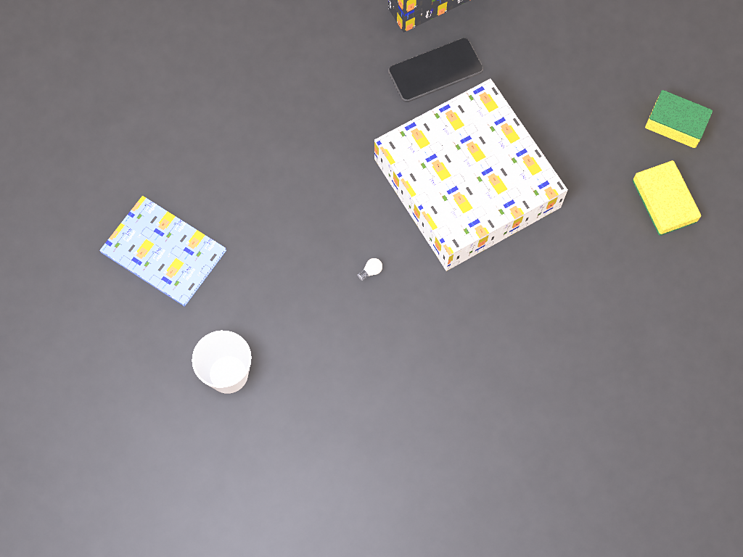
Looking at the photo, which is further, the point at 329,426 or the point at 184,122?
the point at 184,122

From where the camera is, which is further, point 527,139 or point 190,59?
point 190,59

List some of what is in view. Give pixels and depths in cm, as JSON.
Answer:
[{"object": "book", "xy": [163, 250], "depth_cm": 198.4}, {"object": "sponge", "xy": [666, 198], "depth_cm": 199.8}]

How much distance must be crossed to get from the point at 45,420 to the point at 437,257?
68.5 centimetres

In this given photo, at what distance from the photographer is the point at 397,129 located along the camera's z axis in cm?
198.6

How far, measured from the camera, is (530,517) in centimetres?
185.2

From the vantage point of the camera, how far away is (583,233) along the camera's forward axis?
2008 mm

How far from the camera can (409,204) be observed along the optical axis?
6.506 feet

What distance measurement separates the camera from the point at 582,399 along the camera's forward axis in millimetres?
1914

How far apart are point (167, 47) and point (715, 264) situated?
3.336ft

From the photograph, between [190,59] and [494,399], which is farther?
[190,59]

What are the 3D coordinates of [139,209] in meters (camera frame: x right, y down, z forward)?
(-0.389, -0.115, 2.008)

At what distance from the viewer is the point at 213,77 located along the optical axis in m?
2.103

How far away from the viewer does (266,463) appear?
6.162ft

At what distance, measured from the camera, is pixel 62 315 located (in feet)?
6.423

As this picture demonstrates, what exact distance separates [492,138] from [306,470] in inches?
24.40

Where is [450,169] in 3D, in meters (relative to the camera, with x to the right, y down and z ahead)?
(0.130, -0.179, 1.962)

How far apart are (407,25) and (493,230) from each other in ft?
1.435
